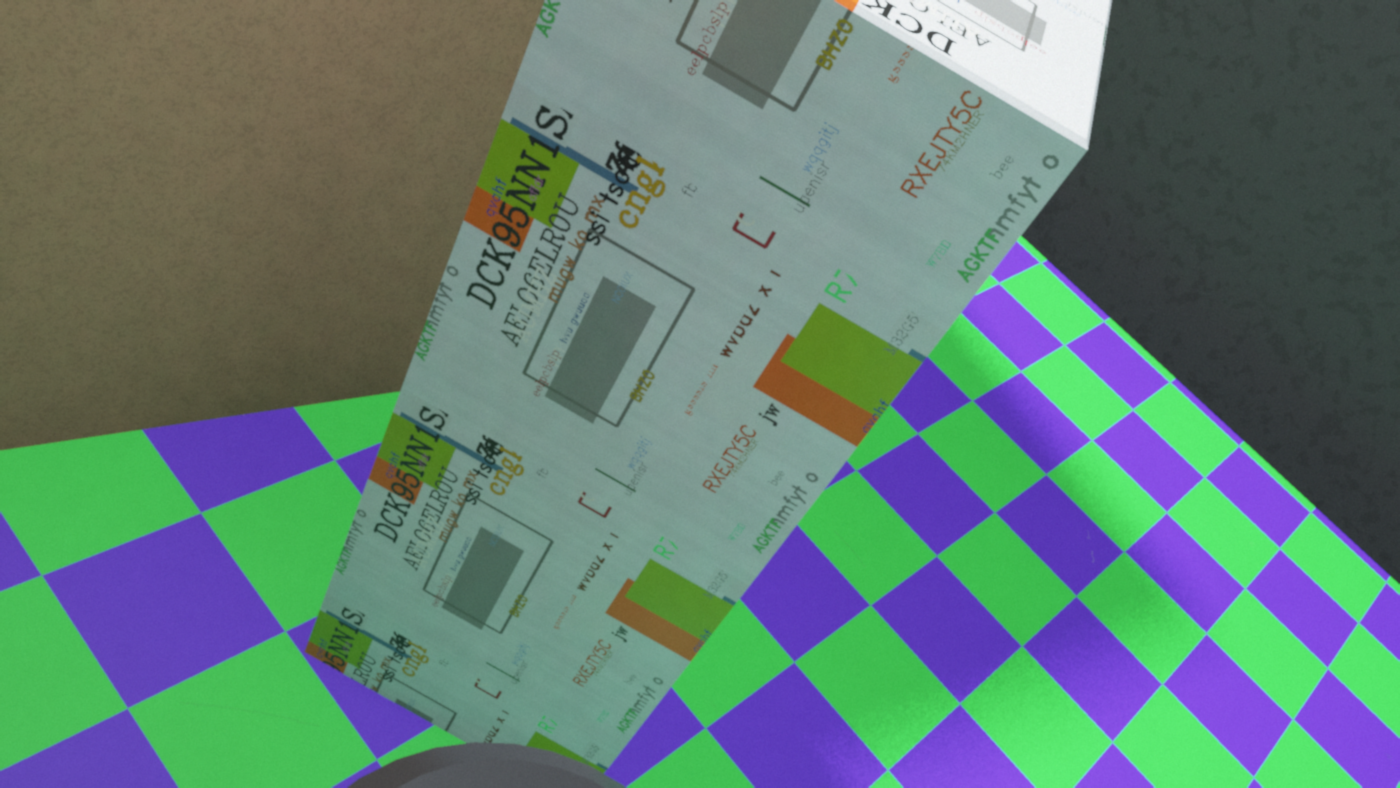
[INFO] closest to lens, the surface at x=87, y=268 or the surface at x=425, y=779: the surface at x=425, y=779
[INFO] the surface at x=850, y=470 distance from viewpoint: 39.9 centimetres
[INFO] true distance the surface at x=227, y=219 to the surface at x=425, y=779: 17.0 centimetres
